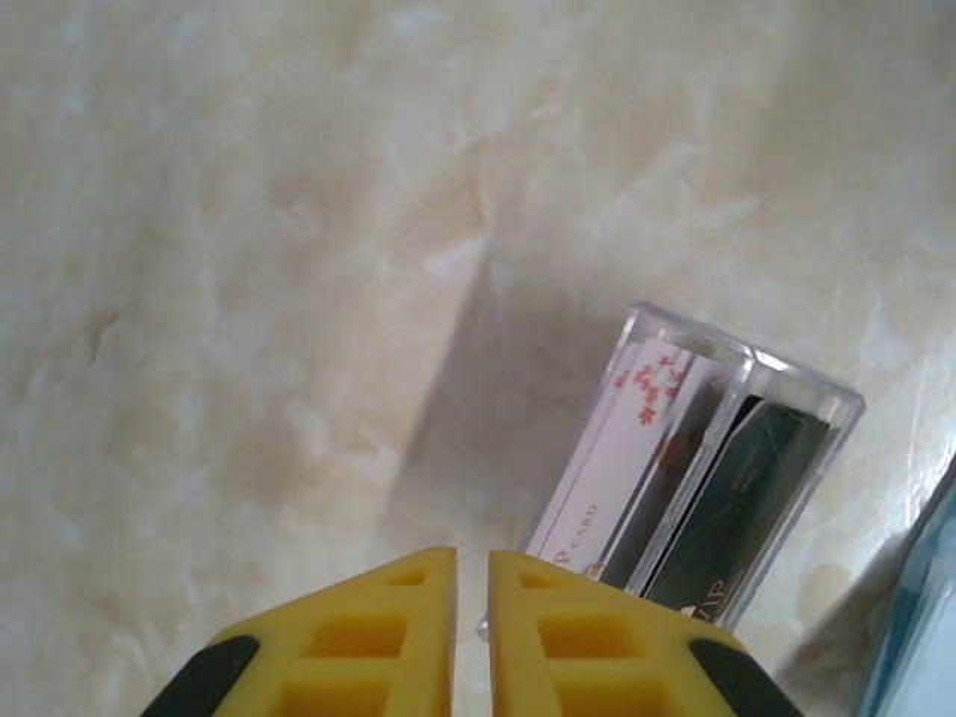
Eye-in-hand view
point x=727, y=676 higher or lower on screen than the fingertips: Lower.
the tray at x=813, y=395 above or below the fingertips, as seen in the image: Above.
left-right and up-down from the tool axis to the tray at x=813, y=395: Right 11 cm, down 2 cm.
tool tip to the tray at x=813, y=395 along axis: 10 cm.
